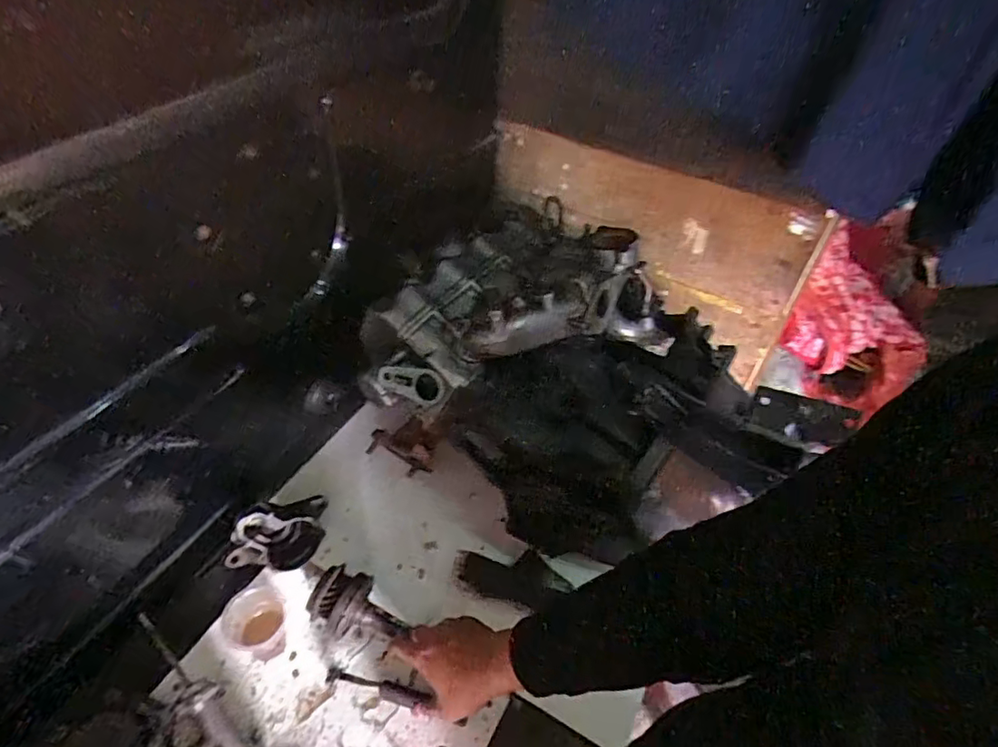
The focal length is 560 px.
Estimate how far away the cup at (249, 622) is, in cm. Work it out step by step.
Opposite edges: (262, 584), (262, 660)
Real size ≈ 9.2 cm
Size in pixels = 660 - 584 = 76 px
Depth = focal length × real size / size in pixels = 560 × 9.2 / 76 = 67.8 cm
